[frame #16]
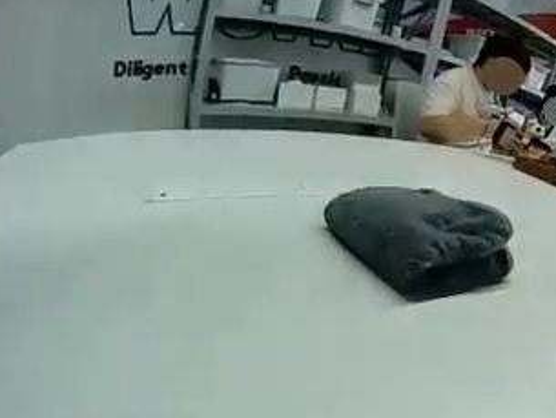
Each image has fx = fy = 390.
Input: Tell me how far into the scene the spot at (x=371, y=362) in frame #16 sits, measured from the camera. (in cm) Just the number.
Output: 26
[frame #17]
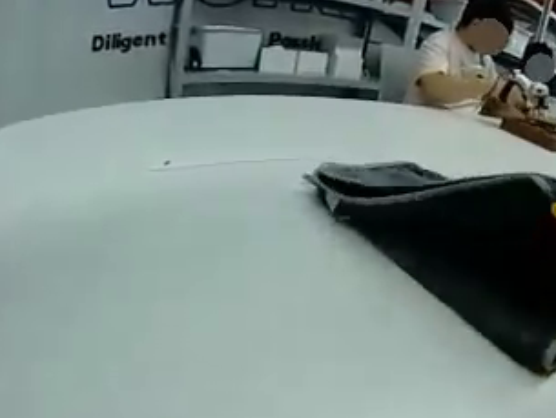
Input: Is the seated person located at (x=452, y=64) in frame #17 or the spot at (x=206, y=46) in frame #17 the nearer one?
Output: seated person located at (x=452, y=64) in frame #17
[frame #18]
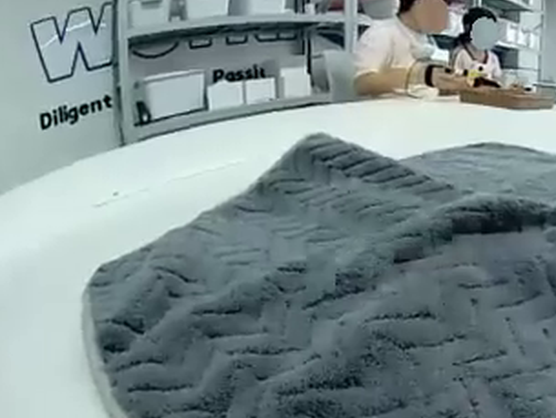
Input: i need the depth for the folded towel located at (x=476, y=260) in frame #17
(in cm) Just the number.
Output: 30
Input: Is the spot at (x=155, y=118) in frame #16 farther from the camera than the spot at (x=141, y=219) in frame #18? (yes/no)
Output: yes
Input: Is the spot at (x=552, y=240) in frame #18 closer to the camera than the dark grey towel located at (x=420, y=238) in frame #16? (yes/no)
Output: yes
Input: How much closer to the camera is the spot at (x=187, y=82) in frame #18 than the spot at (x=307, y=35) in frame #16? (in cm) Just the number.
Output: 49
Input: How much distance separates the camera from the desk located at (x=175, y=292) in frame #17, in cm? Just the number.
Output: 29
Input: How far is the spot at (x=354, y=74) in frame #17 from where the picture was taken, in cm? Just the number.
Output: 274
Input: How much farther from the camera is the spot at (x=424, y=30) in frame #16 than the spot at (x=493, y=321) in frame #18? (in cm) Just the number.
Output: 272
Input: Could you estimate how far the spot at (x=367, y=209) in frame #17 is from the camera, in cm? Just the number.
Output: 38
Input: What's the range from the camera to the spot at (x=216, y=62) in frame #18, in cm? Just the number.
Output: 278
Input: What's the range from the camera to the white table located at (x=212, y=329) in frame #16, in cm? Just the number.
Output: 30
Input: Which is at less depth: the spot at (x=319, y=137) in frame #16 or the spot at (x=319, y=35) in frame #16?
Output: spot at (x=319, y=137) in frame #16
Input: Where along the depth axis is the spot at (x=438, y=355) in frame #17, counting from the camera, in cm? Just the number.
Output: 24
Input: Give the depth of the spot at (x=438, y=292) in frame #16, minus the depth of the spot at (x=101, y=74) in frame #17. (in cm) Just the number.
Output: -200
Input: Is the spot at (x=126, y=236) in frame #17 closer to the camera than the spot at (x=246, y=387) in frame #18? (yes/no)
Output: no
